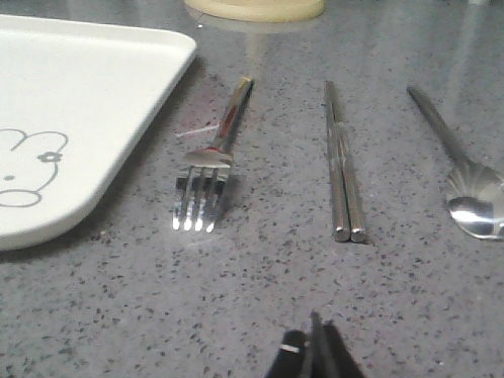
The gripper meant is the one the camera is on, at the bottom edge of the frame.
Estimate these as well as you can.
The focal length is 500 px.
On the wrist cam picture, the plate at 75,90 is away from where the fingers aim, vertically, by 1.7 inches up.
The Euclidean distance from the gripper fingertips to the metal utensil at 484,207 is 6.3 inches.
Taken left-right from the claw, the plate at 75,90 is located 5.9 inches to the left.
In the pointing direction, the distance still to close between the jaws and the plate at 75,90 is 9.1 inches.
